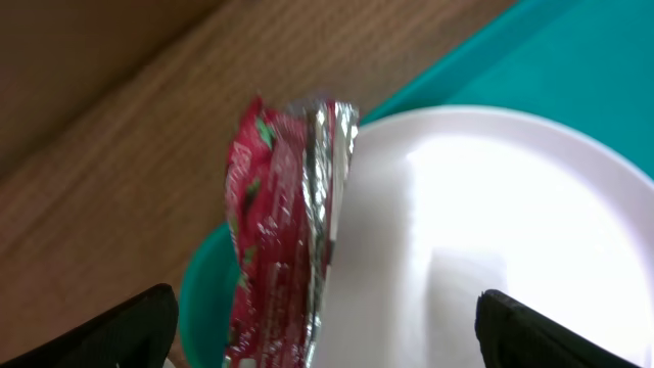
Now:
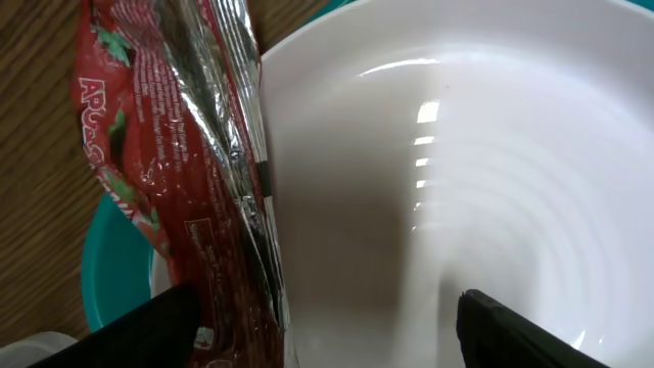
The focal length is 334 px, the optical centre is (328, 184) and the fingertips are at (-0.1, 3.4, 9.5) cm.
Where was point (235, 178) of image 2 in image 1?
[314, 245]
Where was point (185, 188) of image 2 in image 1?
[281, 240]
